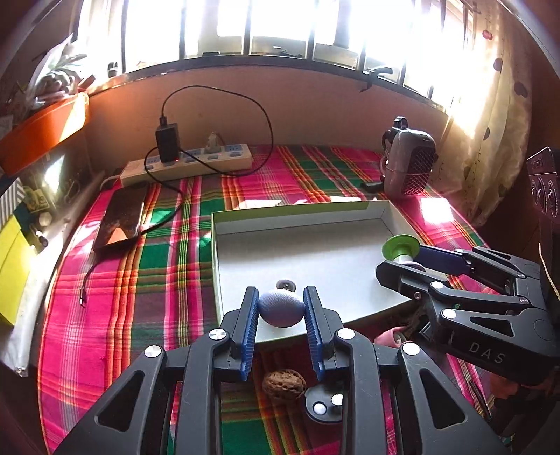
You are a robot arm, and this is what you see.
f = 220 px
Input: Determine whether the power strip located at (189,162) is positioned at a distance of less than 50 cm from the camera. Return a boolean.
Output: true
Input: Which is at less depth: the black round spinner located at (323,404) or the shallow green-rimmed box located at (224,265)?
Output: The closer one is the black round spinner.
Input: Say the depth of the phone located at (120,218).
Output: 24.5 cm, roughly.
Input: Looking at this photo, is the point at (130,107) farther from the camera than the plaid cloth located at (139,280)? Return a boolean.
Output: true
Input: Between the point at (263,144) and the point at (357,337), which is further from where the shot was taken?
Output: The point at (263,144).
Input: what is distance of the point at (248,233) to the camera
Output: 25.5 cm or so.
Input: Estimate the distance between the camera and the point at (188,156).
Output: Roughly 35.9 cm.
